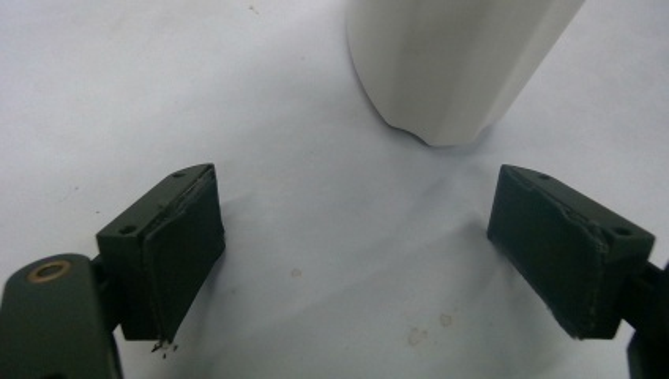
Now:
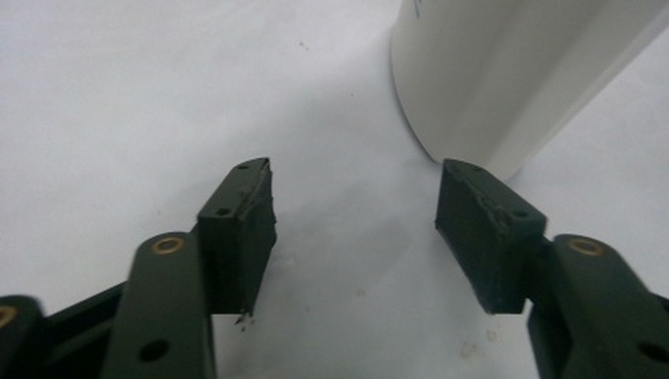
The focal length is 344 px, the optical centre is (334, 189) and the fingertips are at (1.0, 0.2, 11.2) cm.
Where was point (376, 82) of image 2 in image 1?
[330, 45]
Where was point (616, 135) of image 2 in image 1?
[602, 93]
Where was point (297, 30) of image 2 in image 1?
out of view
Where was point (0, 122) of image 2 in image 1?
out of view
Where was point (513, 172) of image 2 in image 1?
[478, 134]
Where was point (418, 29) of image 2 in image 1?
out of view
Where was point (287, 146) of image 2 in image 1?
[228, 113]
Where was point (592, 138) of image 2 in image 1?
[574, 97]
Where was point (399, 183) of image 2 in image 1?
[349, 150]
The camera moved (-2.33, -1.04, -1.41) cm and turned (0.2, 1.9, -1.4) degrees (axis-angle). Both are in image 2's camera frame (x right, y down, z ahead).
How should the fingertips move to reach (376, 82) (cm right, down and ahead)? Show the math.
Match in image 1: (330, 45)
Lens distortion: small
With the camera's turn undone = (330, 45) rotated by (-0.2, -1.9, 1.4) degrees = (322, 46)
Shift in x = 322 - 376 = -54 px
Pixels from centre = 322 - 334 = -12 px
Depth = (focal length * move right - pixels from centre * move ahead) / shift = (344 * (-2.33) - (-12) * (-1.41)) / (-54) = (-801.52 - 16.92) / (-54) = -818.44 / (-54) = 15.2 cm
Right of the camera = (x - centre x) * depth / focal length = (376 - 334) * 15.2 / 344 = 1.9 cm
Down from the camera = (y - centre y) * depth / focal length = (82 - 189) * 15.2 / 344 = -4.7 cm
From the fingertips = (right, down, depth) - fingertips = (1.9, -4.7, 15.2) - (1.0, 0.2, 11.2) = (0.9, -4.9, 4.0) cm
Between the fingers? no
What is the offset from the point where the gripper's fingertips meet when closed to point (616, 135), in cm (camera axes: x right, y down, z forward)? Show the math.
Match in image 1: (602, 93)
Lens distortion: small
With the camera's turn undone = (602, 93) rotated by (-0.2, -1.9, 1.4) degrees = (586, 103)
Shift in y = 103 - 135 = -32 px
Pixels from centre = 103 - 189 = -86 px
Depth = (focal length * move down - pixels from centre * move ahead) / shift = (344 * (-1.04) - (-86) * (-1.41)) / (-32) = (-357.76 - 121.26) / (-32) = -479.02 / (-32) = 15.0 cm
Right of the camera = (x - centre x) * depth / focal length = (616 - 334) * 15.0 / 344 = 12.3 cm
Down from the camera = (y - centre y) * depth / focal length = (135 - 189) * 15.0 / 344 = -2.4 cm
From the fingertips = (right, down, depth) - fingertips = (12.3, -2.4, 15.0) - (1.0, 0.2, 11.2) = (11.3, -2.6, 3.8) cm
Between the fingers? no
